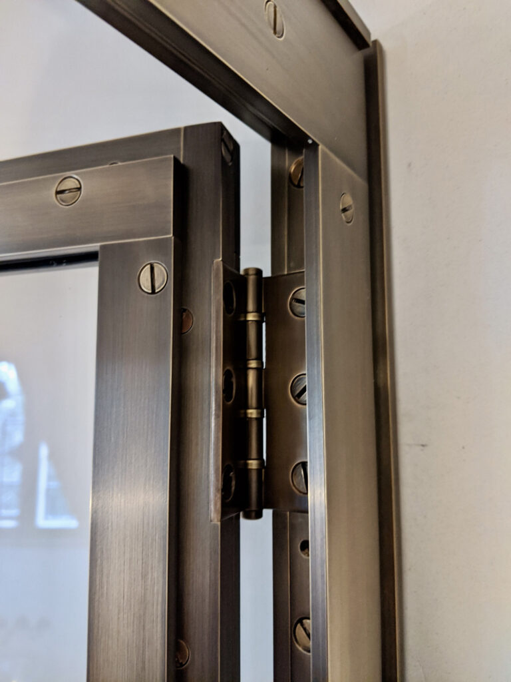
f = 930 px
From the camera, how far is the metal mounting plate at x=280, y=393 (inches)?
11.7 inches.
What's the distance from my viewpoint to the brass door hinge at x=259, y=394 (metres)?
0.298 metres.
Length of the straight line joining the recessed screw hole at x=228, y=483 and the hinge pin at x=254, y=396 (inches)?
1.1 inches.
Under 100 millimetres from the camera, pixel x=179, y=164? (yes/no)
No.
